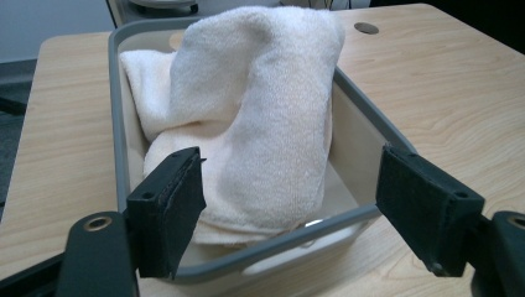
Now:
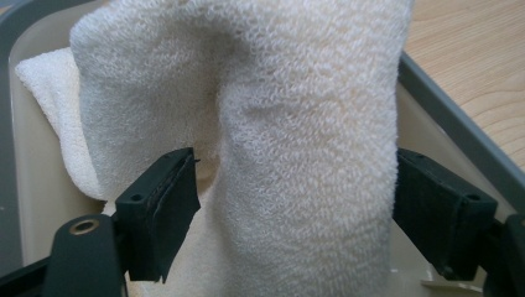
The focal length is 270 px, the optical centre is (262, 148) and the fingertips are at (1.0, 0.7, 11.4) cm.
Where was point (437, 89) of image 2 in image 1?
[366, 98]
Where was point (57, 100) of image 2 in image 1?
[143, 73]
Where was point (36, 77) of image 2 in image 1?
[133, 59]
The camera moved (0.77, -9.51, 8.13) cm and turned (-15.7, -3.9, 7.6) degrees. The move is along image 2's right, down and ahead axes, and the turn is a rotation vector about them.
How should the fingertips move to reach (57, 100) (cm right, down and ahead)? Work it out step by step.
Match in image 1: (143, 73)
Lens distortion: small
Without the rotation = (143, 73) rotated by (15.7, 3.9, -7.6) degrees = (138, 6)
Disparity in y = 6 − 100 = -94 px
Pixels from centre = 6 − 148 = -142 px
Depth = (focal length × move down − pixels from centre × move ahead) / disparity = (270 × (-9.51) − (-142) × 8.13) / (-94) = (-2567.7 − (-1154.46)) / (-94) = -1413.24 / (-94) = 15.0 cm
Right of the camera = (x − centre x) × depth / focal length = (57 − 262) × 15.0 / 270 = -11.4 cm
Down from the camera = (y − centre y) × depth / focal length = (100 − 148) × 15.0 / 270 = -2.7 cm
From the fingertips = (right, down, depth) − fingertips = (-11.4, -2.7, 15.0) − (1.0, 0.7, 11.4) = (-12.4, -3.4, 3.6) cm
Between the fingers? no
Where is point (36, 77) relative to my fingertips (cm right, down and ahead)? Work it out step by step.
Match in image 1: (133, 59)
Lens distortion: small
Without the rotation = (133, 59) rotated by (15.7, 3.9, -7.6) degrees = (123, -9)
Disparity in x = 123 − 36 = 87 px
Pixels from centre = 123 − 262 = -139 px
Depth = (focal length × move right − pixels from centre × move ahead) / disparity = (270 × 0.77 − (-139) × 8.13) / 87 = (207.9 − (-1130.07)) / 87 = 1337.97 / 87 = 15.4 cm
Right of the camera ≈ -13.1 cm
Down from the camera ≈ -4.1 cm
From the fingertips = (right, down, depth) − fingertips = (-13.1, -4.1, 15.4) − (1.0, 0.7, 11.4) = (-14.1, -4.8, 4.0) cm
Between the fingers? no
